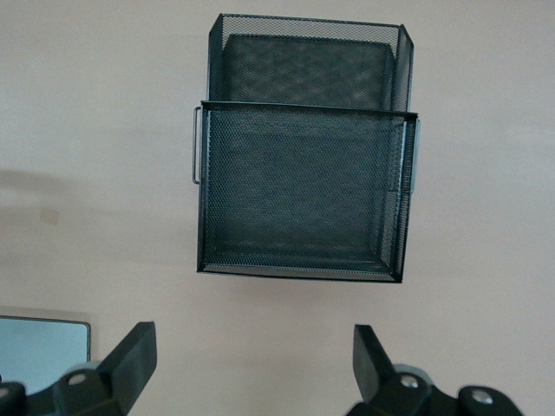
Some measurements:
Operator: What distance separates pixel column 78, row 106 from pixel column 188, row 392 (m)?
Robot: 0.508
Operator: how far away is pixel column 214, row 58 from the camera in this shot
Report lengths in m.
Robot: 0.426
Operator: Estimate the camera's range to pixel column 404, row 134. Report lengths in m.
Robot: 0.404
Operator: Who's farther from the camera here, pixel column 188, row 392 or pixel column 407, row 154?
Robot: pixel column 188, row 392
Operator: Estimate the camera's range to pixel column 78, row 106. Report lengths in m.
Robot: 0.527
